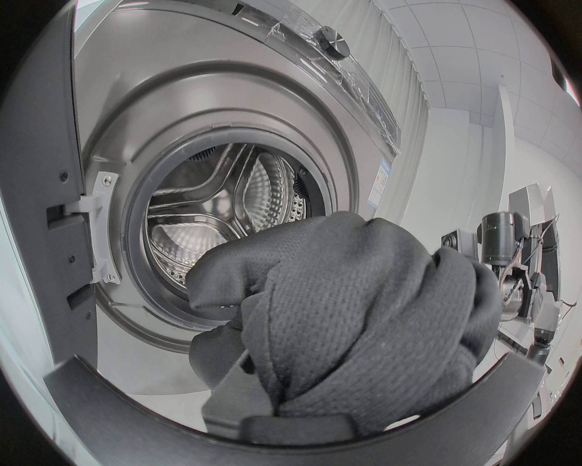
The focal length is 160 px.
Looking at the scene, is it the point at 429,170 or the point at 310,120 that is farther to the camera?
the point at 429,170

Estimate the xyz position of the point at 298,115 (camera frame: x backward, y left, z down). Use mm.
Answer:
(-176, -10, -153)

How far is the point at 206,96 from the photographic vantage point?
0.115 m

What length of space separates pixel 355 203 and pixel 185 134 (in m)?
0.295

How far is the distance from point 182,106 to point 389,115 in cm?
37.9

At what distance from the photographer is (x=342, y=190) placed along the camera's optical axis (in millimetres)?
273

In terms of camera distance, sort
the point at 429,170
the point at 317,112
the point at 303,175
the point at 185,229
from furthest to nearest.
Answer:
the point at 429,170, the point at 185,229, the point at 303,175, the point at 317,112

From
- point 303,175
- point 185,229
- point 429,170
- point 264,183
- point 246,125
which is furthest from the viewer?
point 429,170

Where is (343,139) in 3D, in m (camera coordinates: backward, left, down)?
(-0.221, -0.084, -0.148)

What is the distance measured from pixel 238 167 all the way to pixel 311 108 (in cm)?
29.6

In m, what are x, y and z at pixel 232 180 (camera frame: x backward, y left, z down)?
(-0.415, 0.162, -0.147)

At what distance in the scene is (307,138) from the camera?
0.654ft

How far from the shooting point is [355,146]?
23.7cm

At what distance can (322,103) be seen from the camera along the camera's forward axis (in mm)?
176

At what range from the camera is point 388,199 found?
1489 millimetres

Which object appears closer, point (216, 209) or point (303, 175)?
point (303, 175)

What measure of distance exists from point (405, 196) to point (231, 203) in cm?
223.3

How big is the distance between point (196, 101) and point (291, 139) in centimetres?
11.7

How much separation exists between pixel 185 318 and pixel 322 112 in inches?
14.25

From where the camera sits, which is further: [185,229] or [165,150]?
[185,229]

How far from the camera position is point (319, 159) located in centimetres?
22.1

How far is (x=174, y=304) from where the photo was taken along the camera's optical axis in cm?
18.8

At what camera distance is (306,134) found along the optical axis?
19.5 cm
